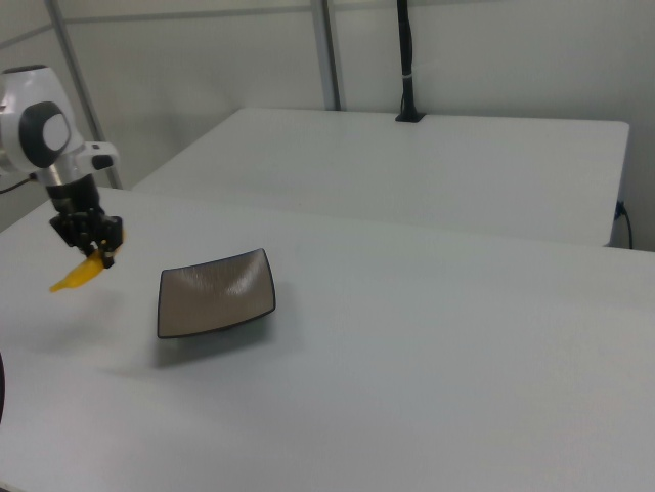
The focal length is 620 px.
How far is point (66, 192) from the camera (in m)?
1.000
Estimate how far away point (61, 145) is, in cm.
91.0
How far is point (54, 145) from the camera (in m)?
0.894
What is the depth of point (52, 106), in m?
0.914
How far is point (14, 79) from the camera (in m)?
0.896
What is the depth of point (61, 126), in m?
0.914
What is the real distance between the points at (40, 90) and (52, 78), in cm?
3.7
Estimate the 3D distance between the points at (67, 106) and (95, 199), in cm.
15.9
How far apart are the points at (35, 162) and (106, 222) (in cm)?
19.6
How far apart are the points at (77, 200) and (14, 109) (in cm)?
19.1
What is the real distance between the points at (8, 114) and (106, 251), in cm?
30.4
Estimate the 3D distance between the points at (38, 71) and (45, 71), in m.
0.012
